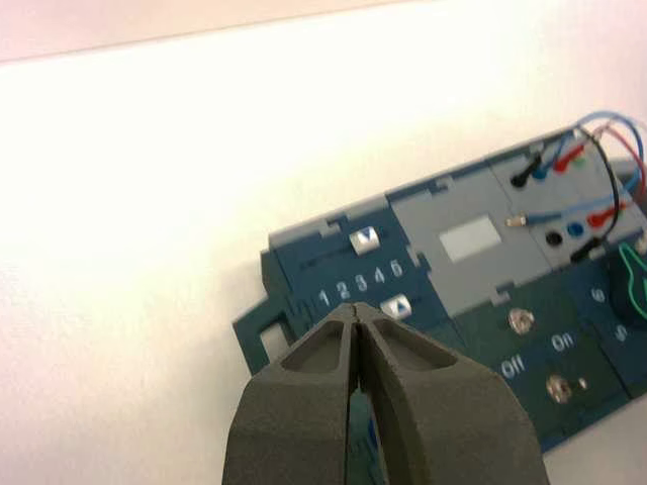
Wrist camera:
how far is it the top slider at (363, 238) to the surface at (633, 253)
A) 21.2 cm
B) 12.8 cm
A
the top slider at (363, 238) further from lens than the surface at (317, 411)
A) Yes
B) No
A
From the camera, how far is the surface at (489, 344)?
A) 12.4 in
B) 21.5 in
A
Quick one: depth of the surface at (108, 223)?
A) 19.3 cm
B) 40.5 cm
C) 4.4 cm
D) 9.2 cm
B
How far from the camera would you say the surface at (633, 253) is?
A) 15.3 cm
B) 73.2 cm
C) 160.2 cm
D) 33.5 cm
D
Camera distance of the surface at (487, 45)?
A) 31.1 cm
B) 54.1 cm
B
